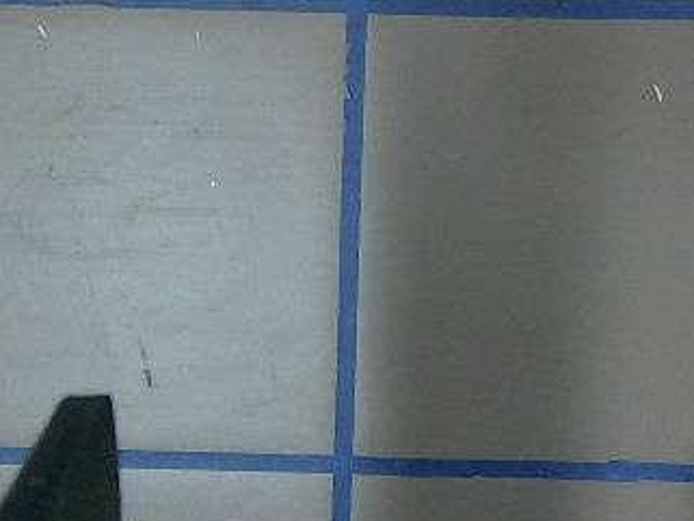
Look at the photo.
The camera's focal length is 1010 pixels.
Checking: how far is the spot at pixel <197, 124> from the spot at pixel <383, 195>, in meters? 0.099
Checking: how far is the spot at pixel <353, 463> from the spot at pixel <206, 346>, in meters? 0.098
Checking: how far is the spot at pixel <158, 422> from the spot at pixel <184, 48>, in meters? 0.194
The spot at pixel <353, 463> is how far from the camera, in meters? 0.539
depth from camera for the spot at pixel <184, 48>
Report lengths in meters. 0.489
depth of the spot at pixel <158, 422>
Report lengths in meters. 0.535
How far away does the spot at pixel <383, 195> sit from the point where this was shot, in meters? 0.505
